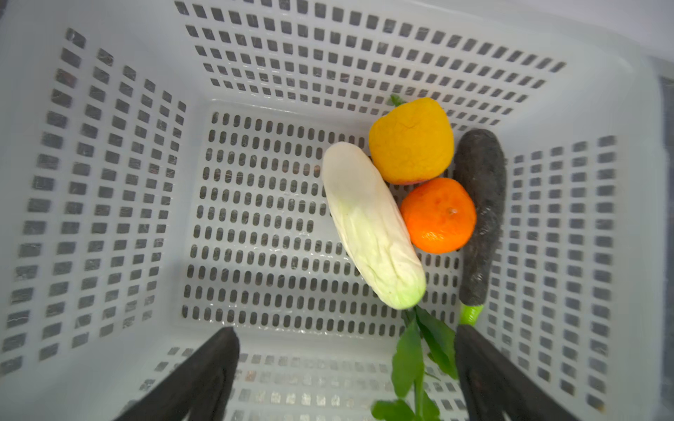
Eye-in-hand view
Question: left/right + up/down from the tool axis to the yellow fruit
A rough figure will do.
Answer: 5 cm right and 5 cm up.

Question: Nearer to the end effector: the white cabbage or the white basket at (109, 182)?
Answer: The white cabbage.

Question: How far should I advance the hand so its fingertips are level with the yellow fruit? A rough figure will do.
Answer: 10 cm.

